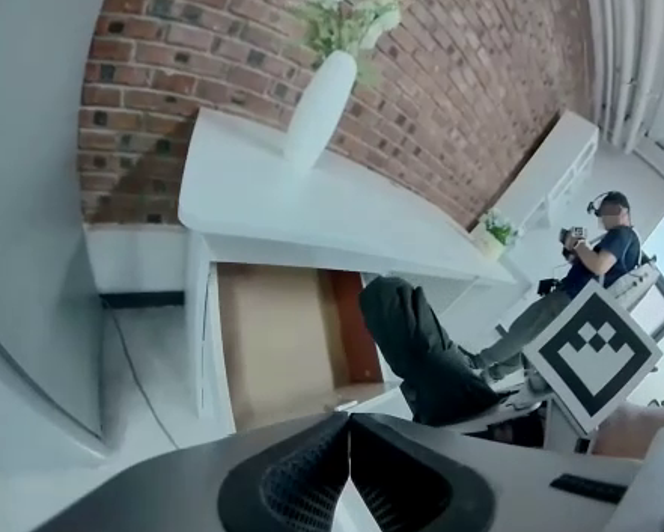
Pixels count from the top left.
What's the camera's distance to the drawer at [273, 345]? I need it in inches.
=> 15.7 in
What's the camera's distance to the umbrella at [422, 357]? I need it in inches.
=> 7.1 in
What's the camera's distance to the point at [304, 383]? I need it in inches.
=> 15.7 in
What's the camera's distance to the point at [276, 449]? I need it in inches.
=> 2.4 in
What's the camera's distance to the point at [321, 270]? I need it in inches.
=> 21.1 in
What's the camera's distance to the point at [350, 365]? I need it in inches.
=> 18.3 in
